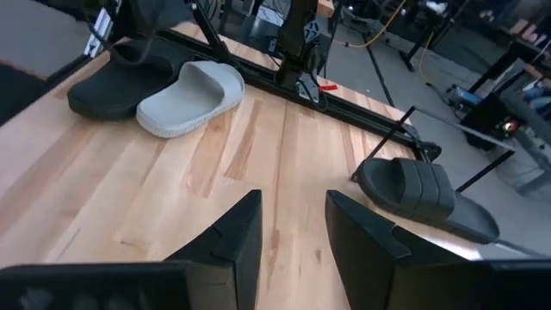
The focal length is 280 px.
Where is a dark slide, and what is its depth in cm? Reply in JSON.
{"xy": [405, 183], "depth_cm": 42.3}
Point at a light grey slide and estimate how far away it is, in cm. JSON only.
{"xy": [205, 93], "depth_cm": 50.1}
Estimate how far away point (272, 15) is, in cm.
286.7
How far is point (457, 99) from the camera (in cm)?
370.2
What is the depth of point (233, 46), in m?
0.73
